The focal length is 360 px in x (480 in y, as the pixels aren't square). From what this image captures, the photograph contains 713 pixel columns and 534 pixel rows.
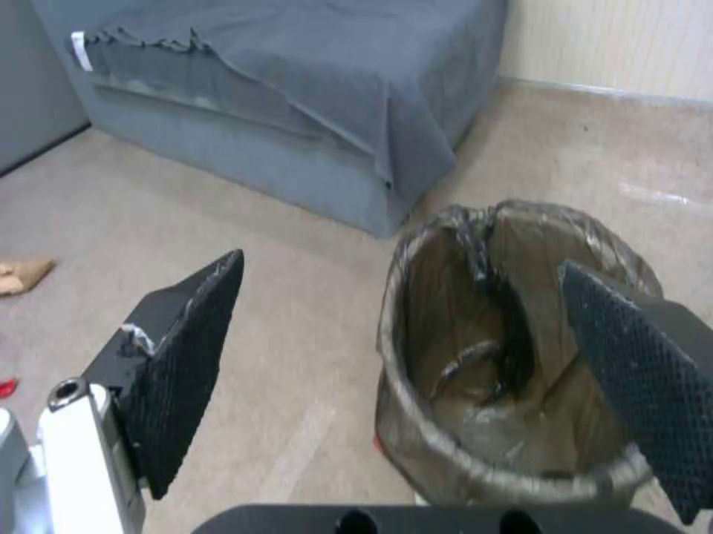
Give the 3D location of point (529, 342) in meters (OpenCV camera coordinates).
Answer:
(0.224, 0.067, 0.471)

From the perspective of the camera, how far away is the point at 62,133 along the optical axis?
1434mm

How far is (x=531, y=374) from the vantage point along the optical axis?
498mm

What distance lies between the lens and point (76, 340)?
0.768m

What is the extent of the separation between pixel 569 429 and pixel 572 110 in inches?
34.91

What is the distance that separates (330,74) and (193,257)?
476 millimetres

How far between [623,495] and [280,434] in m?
0.462

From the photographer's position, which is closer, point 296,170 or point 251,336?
point 251,336

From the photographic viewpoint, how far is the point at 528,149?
3.222 ft

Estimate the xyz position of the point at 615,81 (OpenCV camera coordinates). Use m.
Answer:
(0.783, -0.436, 1.092)

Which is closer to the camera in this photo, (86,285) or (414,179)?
(414,179)

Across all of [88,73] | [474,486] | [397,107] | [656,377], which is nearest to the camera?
[656,377]

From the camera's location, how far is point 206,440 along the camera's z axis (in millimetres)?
592

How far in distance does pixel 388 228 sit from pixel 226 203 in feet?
1.592

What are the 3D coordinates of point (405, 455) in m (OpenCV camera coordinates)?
(0.044, 0.122, 0.325)

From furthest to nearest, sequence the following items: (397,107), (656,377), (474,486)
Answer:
(397,107) > (474,486) > (656,377)

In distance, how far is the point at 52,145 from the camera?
55.84 inches

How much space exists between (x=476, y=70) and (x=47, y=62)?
1.530m

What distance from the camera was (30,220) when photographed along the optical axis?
43.48 inches

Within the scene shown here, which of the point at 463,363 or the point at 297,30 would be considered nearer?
the point at 463,363

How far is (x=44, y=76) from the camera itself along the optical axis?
1.347 m

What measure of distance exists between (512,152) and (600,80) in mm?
405

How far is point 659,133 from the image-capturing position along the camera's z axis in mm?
957
